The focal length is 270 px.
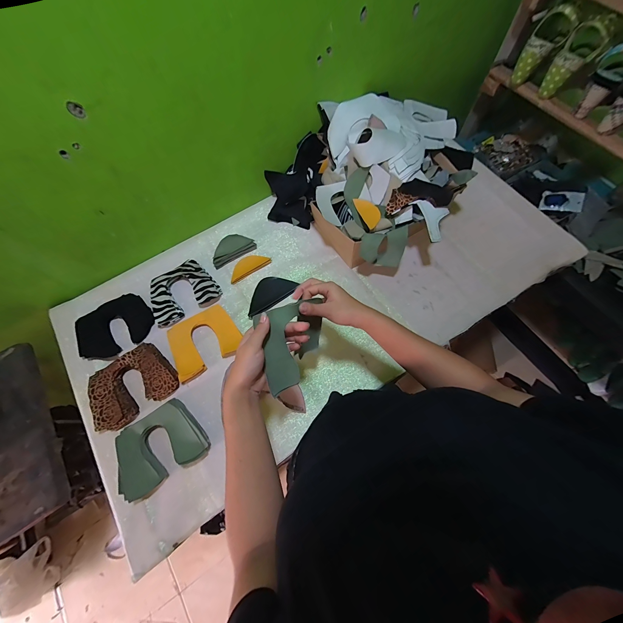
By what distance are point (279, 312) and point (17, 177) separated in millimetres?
495

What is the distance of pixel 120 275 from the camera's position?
729 millimetres

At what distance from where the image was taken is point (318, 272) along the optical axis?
0.686 meters

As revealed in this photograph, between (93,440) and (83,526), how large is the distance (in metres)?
1.025

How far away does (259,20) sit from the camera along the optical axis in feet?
1.557

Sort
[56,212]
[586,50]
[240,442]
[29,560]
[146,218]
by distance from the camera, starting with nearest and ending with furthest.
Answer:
[240,442] < [56,212] < [146,218] < [586,50] < [29,560]

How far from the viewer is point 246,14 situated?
1.493 ft

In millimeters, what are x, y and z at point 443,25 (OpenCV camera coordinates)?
(345, -747, 700)

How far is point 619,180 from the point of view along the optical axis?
91.9cm

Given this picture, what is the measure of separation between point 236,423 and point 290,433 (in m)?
0.245

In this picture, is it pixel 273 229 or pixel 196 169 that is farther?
pixel 273 229

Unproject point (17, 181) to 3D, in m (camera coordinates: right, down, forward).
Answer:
(-0.489, -0.216, 0.446)

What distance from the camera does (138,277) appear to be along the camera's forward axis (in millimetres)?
721

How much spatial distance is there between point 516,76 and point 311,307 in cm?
90.2

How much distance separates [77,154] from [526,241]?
0.994 m

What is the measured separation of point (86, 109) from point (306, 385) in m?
0.619

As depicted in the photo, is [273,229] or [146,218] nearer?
[146,218]

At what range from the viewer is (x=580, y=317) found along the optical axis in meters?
0.803

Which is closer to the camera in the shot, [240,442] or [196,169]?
[240,442]

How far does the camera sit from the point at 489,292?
25.74 inches

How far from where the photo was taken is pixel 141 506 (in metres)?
0.508

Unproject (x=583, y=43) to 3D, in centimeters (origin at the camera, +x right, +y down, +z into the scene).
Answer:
(72.2, -71.1, 71.0)

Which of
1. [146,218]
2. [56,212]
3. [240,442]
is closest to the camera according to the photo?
[240,442]
